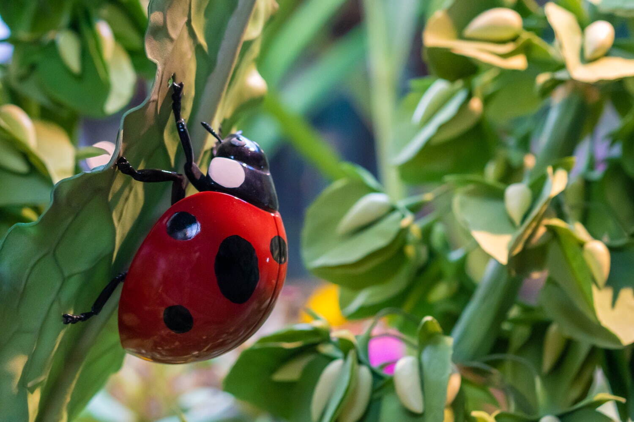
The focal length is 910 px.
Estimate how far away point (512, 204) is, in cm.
113.9
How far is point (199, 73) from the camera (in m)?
0.998
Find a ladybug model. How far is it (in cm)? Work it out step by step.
Location: (203, 257)
Edge pixels: (163, 362), (245, 139)
Apparent span = sqrt((245 - 163)**2 + (362 - 139)**2) = 238 px
True span ~ 28.0 cm
Depth = focal length * true span / apparent span = 910 * 28.0 / 238 = 107.1 cm
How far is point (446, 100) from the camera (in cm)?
131.8
